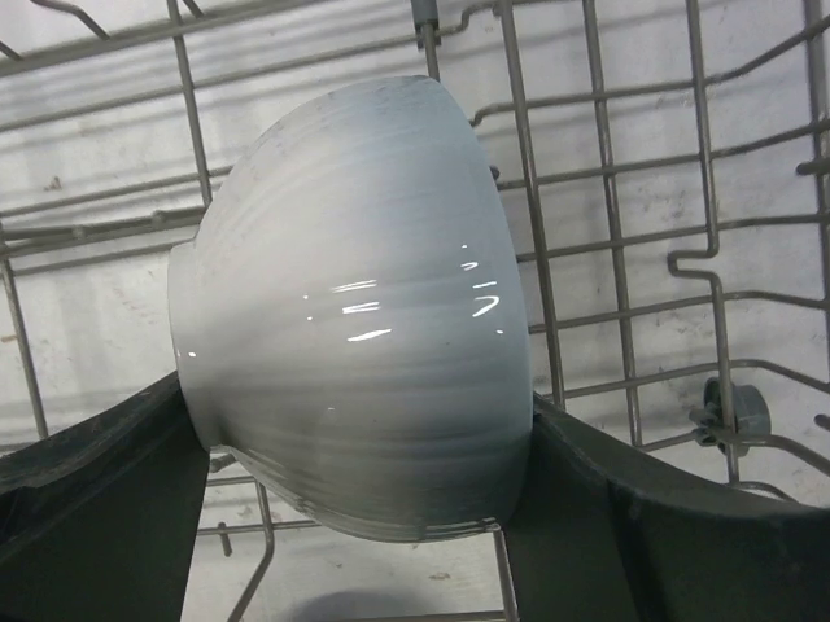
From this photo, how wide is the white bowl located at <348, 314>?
My estimate is 6.9 cm.
